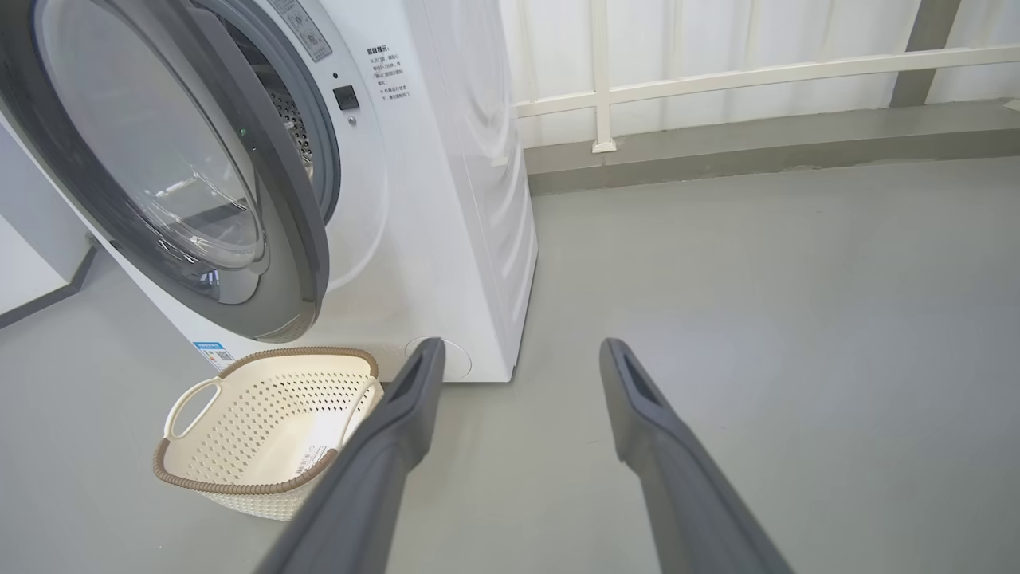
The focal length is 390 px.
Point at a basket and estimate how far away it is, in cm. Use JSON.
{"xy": [256, 447], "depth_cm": 63.1}
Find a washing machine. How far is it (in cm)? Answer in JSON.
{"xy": [271, 138], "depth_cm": 30.1}
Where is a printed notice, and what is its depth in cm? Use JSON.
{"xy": [384, 58], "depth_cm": 36.1}
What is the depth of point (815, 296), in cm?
66.4
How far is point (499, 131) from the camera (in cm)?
61.4
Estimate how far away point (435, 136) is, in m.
0.40
